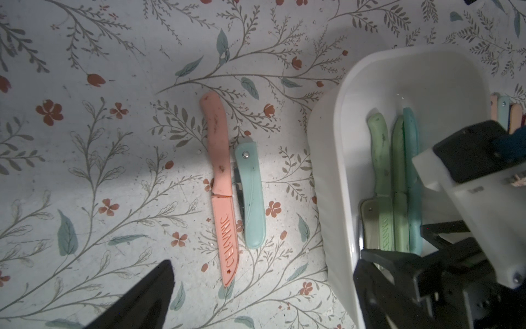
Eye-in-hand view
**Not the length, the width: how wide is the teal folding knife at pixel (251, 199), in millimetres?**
To fit around the teal folding knife at pixel (251, 199), the fingers should spread 25 mm.

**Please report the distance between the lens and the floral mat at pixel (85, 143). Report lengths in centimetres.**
The depth of the floral mat at pixel (85, 143) is 15 cm.

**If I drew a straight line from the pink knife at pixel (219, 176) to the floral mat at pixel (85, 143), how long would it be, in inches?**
distance from the pink knife at pixel (219, 176) to the floral mat at pixel (85, 143) is roughly 4 in

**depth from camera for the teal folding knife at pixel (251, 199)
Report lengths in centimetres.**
In camera coordinates, the teal folding knife at pixel (251, 199) has a depth of 17 cm.

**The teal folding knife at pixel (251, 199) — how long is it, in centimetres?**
The true length of the teal folding knife at pixel (251, 199), not its pixel size, is 10 cm.

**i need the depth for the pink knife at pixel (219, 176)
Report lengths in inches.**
From where the picture was taken, the pink knife at pixel (219, 176) is about 7 in away.

